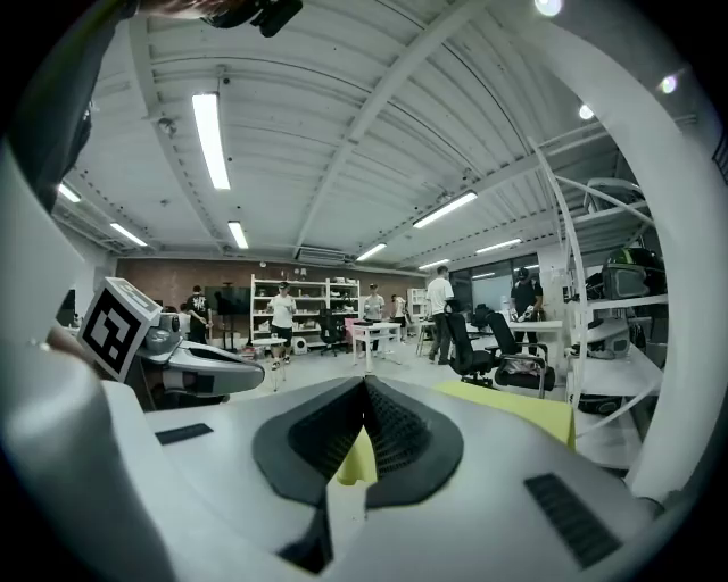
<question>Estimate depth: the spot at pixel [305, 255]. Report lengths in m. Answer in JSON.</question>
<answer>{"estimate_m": 4.488}</answer>
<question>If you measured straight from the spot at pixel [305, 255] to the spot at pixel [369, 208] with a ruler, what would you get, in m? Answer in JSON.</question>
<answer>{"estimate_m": 2.360}</answer>
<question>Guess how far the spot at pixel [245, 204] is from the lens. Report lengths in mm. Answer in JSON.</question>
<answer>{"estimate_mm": 2346}</answer>
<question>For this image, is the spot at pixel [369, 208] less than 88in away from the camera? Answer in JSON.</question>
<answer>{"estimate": false}</answer>
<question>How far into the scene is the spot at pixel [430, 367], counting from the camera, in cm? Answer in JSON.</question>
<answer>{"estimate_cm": 284.9}</answer>
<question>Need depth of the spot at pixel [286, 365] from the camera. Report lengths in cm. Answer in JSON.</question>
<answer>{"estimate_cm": 301.6}</answer>
